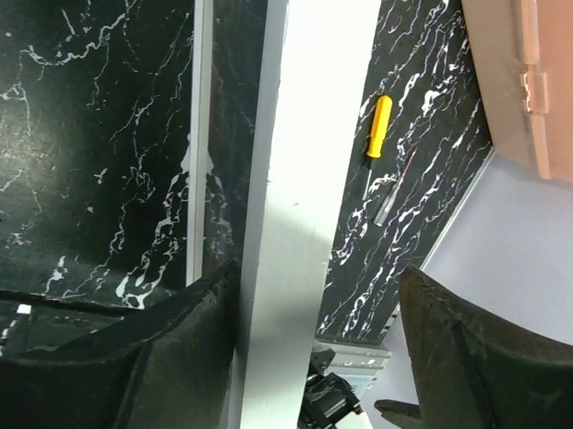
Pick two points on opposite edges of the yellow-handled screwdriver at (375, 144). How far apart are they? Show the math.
Real size ≈ 15.2 cm
Endpoints: (363, 199), (386, 96)
Size in pixels = √((386 − 363)² + (199 − 96)²) = 106 px
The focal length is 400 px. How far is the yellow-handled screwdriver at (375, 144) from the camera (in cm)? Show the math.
Depth = focal length × real size / size in pixels = 400 × 15.2 / 106 = 57.4 cm
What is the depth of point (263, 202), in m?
0.11
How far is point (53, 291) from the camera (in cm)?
38.6
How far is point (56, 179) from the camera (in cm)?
34.7
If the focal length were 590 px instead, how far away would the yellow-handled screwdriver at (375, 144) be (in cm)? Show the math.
Depth = focal length × real size / size in pixels = 590 × 15.2 / 106 = 84.6 cm
